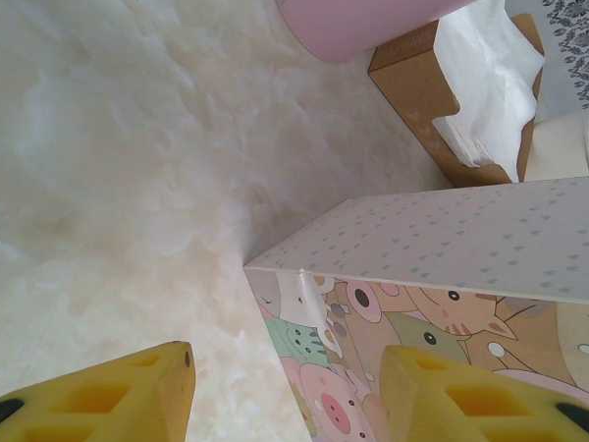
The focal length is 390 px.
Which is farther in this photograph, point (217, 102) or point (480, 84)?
point (480, 84)

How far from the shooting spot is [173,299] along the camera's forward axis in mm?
205

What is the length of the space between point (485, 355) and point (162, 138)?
0.586 ft

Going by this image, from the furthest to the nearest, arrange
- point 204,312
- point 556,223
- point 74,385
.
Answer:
1. point 204,312
2. point 556,223
3. point 74,385

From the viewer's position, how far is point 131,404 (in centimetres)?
6.3

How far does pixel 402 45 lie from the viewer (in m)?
0.31

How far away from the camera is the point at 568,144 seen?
0.40 m

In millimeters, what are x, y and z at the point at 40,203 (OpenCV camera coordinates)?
(-112, -8, 166)

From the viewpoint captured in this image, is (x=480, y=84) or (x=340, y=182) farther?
(x=480, y=84)

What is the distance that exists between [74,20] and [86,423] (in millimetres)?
187

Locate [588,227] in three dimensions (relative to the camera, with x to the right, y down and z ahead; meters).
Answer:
(0.106, 0.002, 0.140)

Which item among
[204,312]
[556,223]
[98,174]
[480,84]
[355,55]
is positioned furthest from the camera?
[480,84]

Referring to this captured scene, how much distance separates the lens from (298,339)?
0.740 ft

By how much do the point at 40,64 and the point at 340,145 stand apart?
200 mm

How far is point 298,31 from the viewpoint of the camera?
0.27 m

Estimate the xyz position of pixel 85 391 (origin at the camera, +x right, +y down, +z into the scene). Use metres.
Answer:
(-0.039, 0.032, 0.070)

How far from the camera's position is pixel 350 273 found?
17.1 cm

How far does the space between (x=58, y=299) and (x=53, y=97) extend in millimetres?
91

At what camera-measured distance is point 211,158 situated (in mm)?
224

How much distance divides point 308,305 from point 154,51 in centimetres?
15.8

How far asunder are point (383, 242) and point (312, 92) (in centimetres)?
14.5

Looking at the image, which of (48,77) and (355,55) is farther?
(355,55)

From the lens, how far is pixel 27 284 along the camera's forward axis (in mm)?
161
